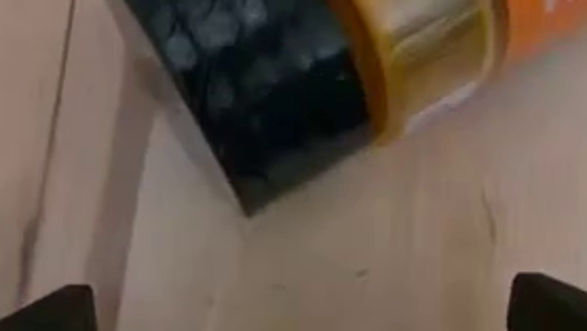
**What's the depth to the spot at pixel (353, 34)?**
0.087 metres

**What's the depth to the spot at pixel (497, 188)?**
0.130 metres

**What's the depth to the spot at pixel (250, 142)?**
0.088 metres

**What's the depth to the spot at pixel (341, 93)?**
0.089 metres

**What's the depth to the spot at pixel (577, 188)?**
0.132 metres

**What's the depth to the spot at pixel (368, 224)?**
0.126 metres

